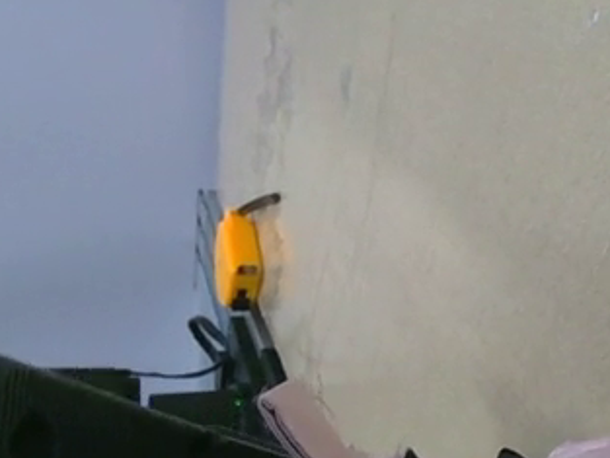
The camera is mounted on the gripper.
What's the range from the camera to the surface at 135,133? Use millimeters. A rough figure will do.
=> about 736 mm
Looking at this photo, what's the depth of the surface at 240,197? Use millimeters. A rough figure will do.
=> about 628 mm
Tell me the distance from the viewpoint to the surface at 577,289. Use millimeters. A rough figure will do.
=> about 188 mm
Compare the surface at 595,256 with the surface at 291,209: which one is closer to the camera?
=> the surface at 595,256
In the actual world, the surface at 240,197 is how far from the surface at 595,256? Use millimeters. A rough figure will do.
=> about 461 mm
